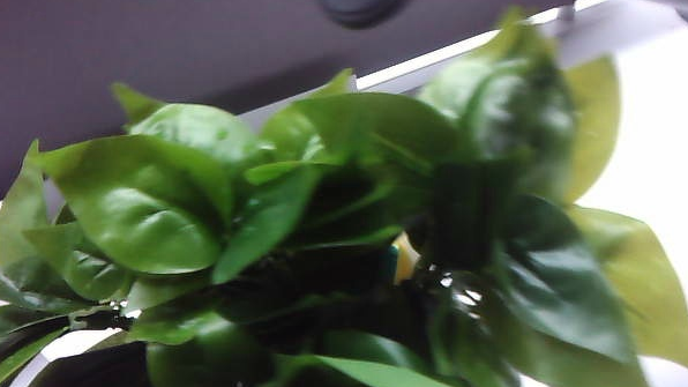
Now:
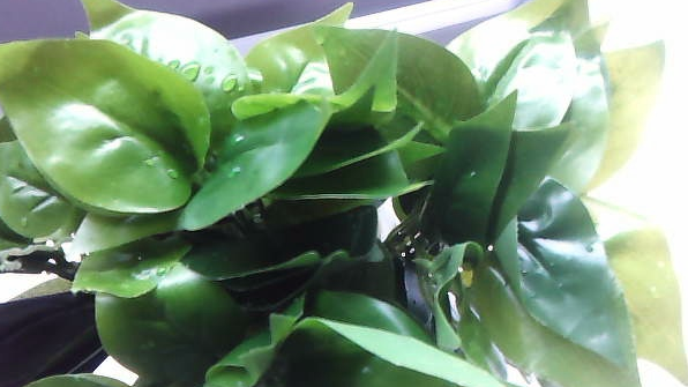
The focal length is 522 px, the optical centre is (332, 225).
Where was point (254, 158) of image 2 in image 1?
[265, 218]
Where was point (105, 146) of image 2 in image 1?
[147, 220]
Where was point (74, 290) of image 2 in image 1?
[128, 341]
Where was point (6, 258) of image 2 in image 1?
[74, 319]
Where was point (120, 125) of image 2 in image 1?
[158, 201]
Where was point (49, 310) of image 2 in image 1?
[114, 360]
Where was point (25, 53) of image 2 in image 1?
[78, 153]
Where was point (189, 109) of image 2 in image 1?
[213, 181]
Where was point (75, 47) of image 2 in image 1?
[117, 143]
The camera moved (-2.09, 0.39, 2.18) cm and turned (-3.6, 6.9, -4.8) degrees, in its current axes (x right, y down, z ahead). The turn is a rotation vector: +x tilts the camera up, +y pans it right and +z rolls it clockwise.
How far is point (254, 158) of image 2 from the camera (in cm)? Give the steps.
In image 1: (265, 218)
Lens distortion: small
Corrected for the turn = (265, 218) rotated by (3.6, -6.9, 4.8) degrees = (202, 176)
Disparity in x = 202 - 254 = -52 px
Pixels from centre = 202 - 332 = -130 px
Depth = (focal length × move right - pixels from centre × move ahead) / disparity = (522 × (-2.09) - (-130) × 2.18) / (-52) = (-1090.98 - (-283.4)) / (-52) = -807.58 / (-52) = 15.5 cm
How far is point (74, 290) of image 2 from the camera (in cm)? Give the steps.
In image 1: (128, 341)
Lens distortion: small
Corrected for the turn = (128, 341) rotated by (3.6, -6.9, 4.8) degrees = (46, 292)
Disparity in x = 46 - 74 = -28 px
Pixels from centre = 46 - 332 = -286 px
Depth = (focal length × move right - pixels from centre × move ahead) / disparity = (522 × (-2.09) - (-286) × 2.18) / (-28) = (-1090.98 - (-623.48)) / (-28) = -467.5 / (-28) = 16.7 cm
